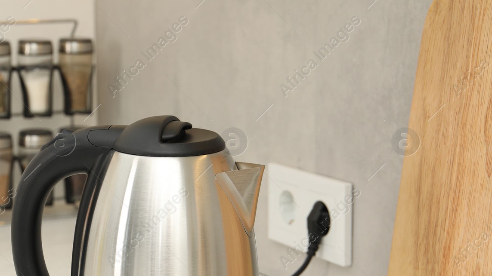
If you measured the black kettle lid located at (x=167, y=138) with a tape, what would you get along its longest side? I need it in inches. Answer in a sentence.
My estimate is 3.1in.
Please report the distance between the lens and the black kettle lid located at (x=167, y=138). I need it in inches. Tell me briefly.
Depth: 30.7in.
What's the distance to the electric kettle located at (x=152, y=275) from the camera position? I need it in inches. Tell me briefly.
30.5in from the camera.
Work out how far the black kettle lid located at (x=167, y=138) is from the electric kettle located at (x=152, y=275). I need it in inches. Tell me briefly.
Looks like 4.0in.
